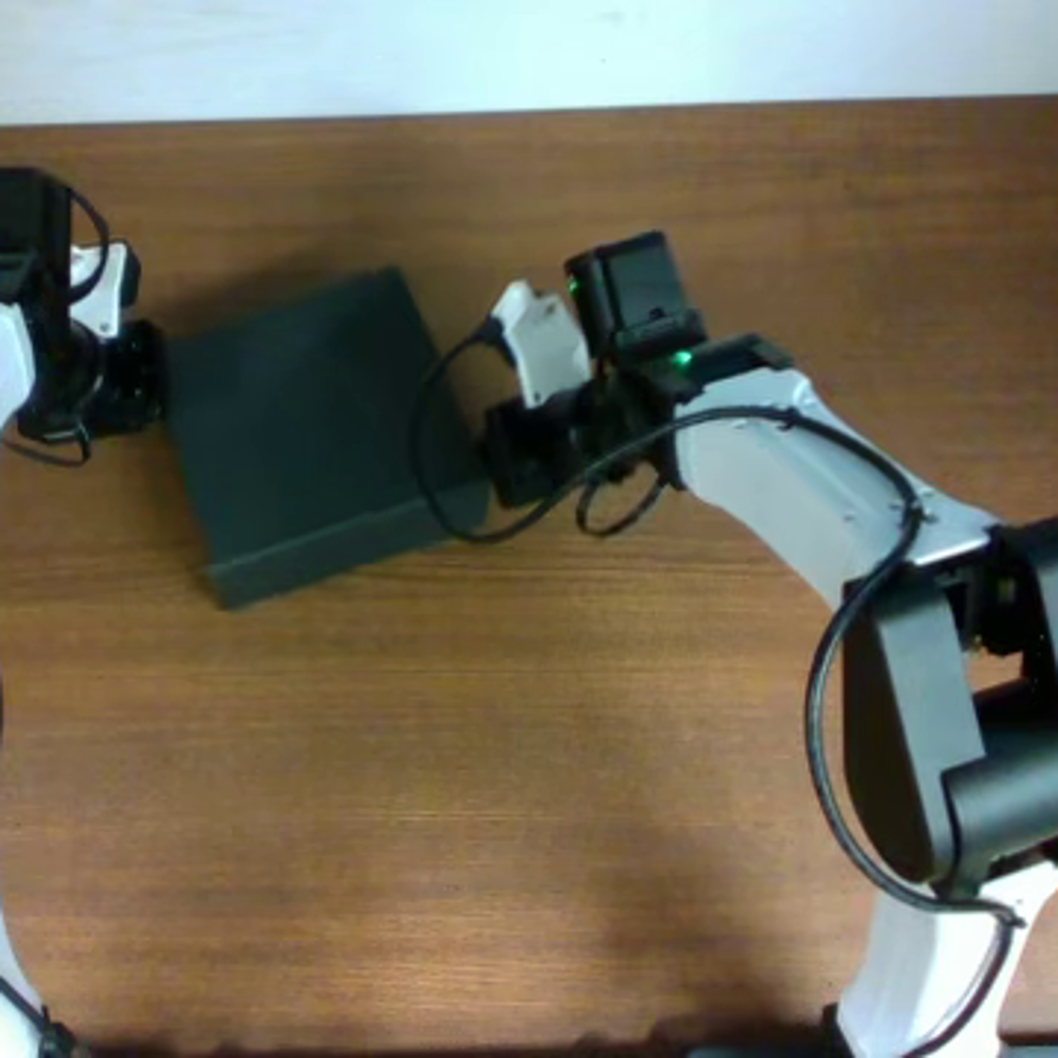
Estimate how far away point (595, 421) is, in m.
0.792
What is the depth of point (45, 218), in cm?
78.2
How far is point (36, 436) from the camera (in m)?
0.875
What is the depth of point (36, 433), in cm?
87.6
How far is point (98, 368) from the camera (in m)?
0.827
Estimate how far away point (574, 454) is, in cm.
81.2
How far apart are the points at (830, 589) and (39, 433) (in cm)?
51.9
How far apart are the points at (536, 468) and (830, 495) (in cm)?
28.2
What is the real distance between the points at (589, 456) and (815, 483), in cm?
23.8
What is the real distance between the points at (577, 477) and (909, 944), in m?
0.341
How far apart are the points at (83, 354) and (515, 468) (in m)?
0.271
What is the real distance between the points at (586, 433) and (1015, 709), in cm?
33.0
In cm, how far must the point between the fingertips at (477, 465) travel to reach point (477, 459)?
1.0
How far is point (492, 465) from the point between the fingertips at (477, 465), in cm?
1.5
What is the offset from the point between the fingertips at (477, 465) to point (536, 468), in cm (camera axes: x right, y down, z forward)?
2.9, 0.7, -10.0
